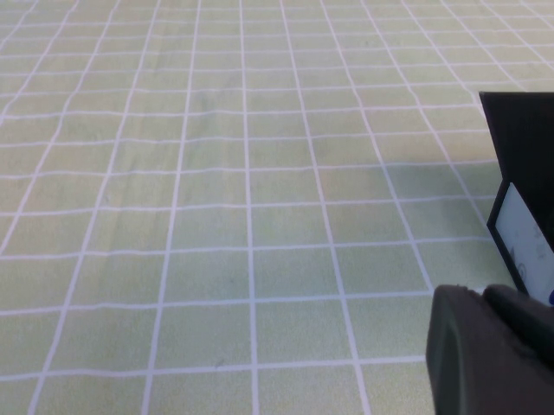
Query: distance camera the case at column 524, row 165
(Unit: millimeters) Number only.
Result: 287
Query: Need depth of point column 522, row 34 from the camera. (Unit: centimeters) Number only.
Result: 57.1
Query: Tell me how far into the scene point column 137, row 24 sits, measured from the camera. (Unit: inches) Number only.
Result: 22.6
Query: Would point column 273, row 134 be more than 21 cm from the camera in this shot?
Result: yes
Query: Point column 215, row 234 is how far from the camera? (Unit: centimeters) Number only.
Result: 32.3
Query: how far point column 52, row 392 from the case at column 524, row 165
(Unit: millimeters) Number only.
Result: 265
